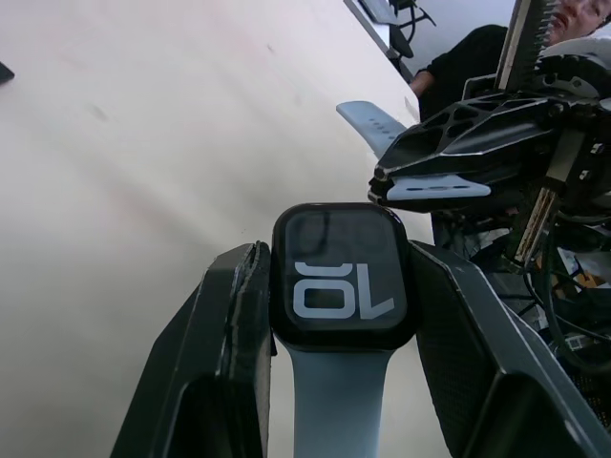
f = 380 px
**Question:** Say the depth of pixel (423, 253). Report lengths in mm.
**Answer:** 88 millimeters

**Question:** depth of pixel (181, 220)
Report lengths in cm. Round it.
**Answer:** 16 centimeters

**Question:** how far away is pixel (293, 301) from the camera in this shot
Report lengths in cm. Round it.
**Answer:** 9 centimeters

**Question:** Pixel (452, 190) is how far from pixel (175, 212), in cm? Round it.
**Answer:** 11 centimeters

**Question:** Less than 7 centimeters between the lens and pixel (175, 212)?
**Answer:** no

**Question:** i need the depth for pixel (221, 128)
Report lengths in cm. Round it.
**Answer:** 20 centimeters

